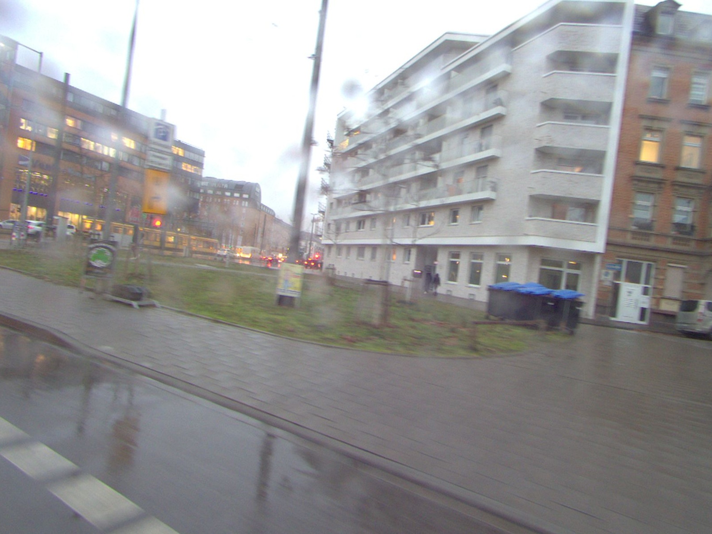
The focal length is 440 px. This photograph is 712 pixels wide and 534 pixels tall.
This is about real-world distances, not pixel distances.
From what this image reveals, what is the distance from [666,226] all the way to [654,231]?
0.92m

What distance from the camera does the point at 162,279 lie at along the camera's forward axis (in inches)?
381

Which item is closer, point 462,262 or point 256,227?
point 256,227

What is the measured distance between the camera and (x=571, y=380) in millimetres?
7096

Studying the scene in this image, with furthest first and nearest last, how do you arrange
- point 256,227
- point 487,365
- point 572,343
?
point 572,343
point 256,227
point 487,365

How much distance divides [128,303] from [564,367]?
9.04m

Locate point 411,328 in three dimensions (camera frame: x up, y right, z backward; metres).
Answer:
(-1.53, 1.45, -11.26)

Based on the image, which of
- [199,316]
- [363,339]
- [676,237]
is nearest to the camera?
[363,339]

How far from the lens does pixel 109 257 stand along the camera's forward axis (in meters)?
10.8

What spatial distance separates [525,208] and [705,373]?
714 inches

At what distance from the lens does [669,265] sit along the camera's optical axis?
81.2 feet

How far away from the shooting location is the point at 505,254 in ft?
94.0

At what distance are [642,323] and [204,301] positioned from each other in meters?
24.9

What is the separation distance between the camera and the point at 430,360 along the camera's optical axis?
756 cm

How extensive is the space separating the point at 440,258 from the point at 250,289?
2160 centimetres

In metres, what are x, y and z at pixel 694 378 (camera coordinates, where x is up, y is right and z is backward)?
(-2.21, 6.97, -8.54)

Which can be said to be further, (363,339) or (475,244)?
(475,244)

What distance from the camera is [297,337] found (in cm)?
829

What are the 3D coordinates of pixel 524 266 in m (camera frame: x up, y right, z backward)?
(0.03, 10.50, -26.68)

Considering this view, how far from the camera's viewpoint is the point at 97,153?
9028mm

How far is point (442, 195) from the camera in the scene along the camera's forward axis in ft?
112

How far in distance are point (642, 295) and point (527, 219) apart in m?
7.98

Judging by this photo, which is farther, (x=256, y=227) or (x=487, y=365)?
(x=256, y=227)
